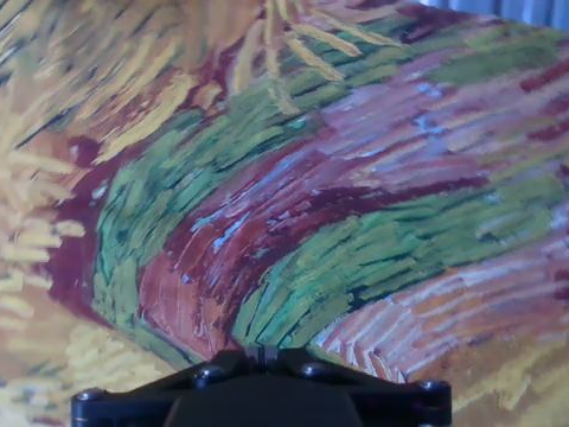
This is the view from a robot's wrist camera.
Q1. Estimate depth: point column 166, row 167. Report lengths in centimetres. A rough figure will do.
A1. 43 cm

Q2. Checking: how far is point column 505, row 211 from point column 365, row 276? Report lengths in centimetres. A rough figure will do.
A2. 12 cm

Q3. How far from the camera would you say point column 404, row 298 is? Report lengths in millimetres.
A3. 422 mm

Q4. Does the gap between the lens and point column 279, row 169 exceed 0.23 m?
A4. yes

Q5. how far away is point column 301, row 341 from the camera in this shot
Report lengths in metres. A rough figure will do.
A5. 0.43 m

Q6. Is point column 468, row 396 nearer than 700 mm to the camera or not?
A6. yes

